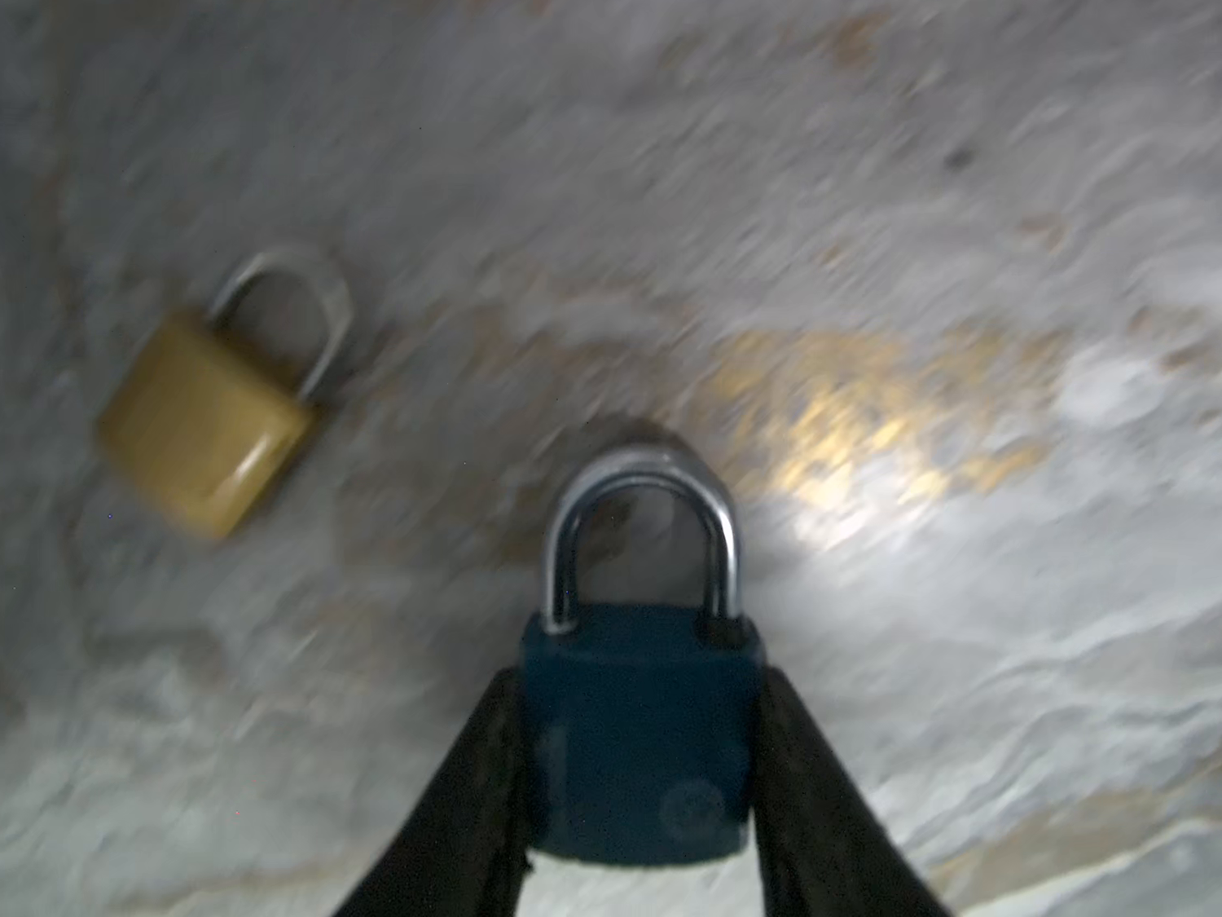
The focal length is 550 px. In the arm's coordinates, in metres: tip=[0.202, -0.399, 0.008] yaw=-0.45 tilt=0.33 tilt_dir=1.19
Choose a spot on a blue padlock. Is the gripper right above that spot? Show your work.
Blue padlock: pixel (637, 752)
Spot straight below the gripper: (638, 713)
Error right in the picture ≈ 0.000 m
Error up in the picture ≈ 0.004 m
Picture right, in the arm's axes = (cos(yaw), sin(yaw)) = (cos(-0.45), sin(-0.45)) = (0.900, -0.435)
Picture up, in the arm's axes = (-sin(yaw), cos(yaw)) = (0.435, 0.900)
Move = error right × picture right + error up × picture up = 0.000 × (0.900, -0.435) + 0.004 × (0.435, 0.900) = (0.002, 0.004) m
Target = tip + move = (0.202, -0.399) + (0.002, 0.004) = (0.204, -0.395) m
Length of the move = √(0.002² + 0.004²) = 0.004 m
Lined up (within 0.02 m)? 0.004 < 0.02, so yes
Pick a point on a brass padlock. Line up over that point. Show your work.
Brass padlock: pixel (205, 422)
Spot straight below the gripper: (638, 713)
Error right in the picture ≈ -0.061 m
Error up in the picture ≈ 0.049 m
Picture right, in the arm's axes = (cos(yaw), sin(yaw)) = (cos(-0.45), sin(-0.45)) = (0.900, -0.435)
Picture up, in the arm's axes = (-sin(yaw), cos(yaw)) = (0.435, 0.900)
Move = error right × picture right + error up × picture up = -0.061 × (0.900, -0.435) + 0.049 × (0.435, 0.900) = (-0.034, 0.071) m
Target = tip + move = (0.202, -0.399) + (-0.034, 0.071) = (0.168, -0.328) m
Length of the move = √((-0.034)² + 0.071²) = 0.079 m
Already lined up (within 0.02 m)? 0.079 ≥ 0.02, so no
